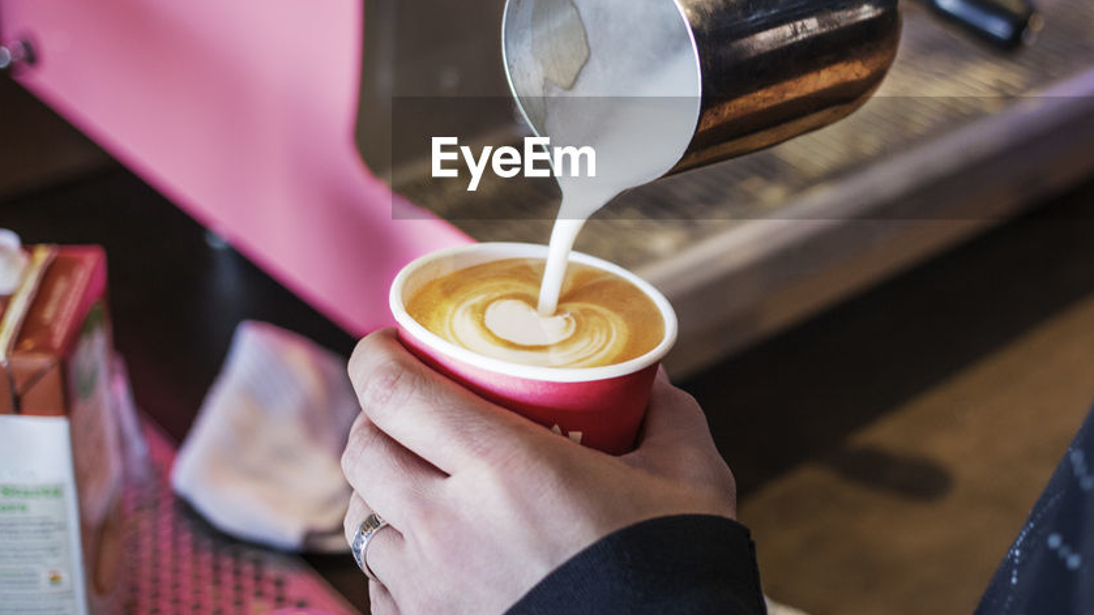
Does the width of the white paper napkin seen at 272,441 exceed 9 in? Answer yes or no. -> No.
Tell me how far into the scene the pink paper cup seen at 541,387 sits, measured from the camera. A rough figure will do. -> 27 in.
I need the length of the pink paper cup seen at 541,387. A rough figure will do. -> 3 in.
